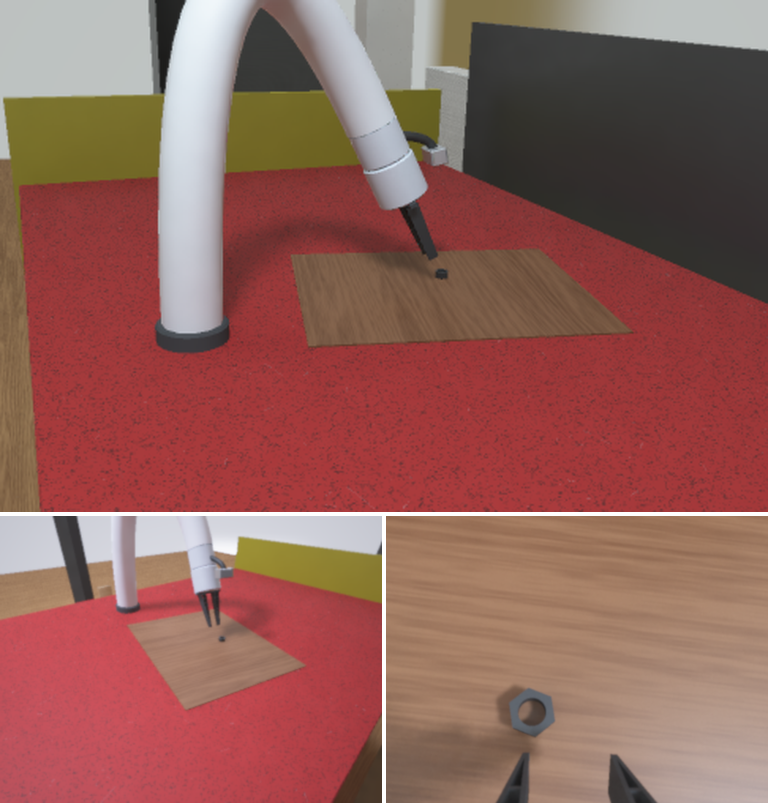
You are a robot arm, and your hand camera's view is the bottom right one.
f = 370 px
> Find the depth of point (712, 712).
18.7 centimetres
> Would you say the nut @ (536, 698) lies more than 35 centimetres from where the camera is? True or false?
false
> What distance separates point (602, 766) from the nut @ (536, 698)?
4.4 centimetres
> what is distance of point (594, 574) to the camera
19.7 centimetres
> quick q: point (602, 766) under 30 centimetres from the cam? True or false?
true
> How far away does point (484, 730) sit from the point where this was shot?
17.1 centimetres
